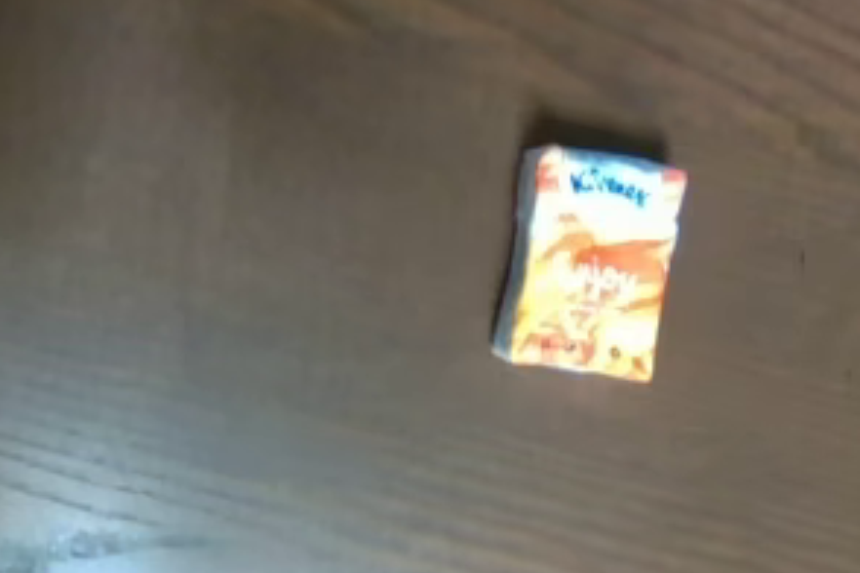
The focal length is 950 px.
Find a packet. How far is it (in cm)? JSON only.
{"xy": [601, 200], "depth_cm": 30.9}
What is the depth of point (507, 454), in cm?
34.7
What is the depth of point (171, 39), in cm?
31.1
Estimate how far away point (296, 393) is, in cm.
33.2
